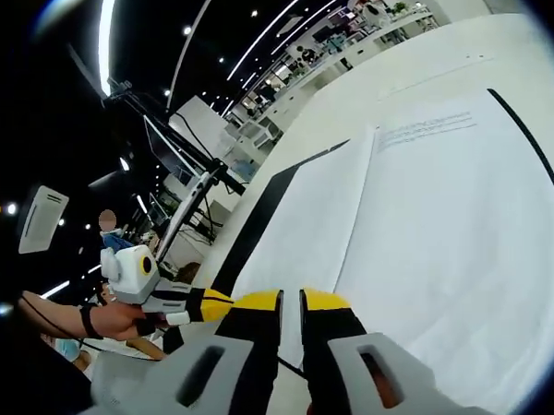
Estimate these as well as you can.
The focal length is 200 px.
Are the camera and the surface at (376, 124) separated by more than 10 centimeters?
yes
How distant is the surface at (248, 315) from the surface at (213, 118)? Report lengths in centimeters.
about 501.0 centimeters
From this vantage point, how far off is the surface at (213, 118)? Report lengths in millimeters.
about 4278 millimeters
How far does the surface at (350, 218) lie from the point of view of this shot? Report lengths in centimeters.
about 18.3 centimeters
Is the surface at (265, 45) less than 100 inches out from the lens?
no
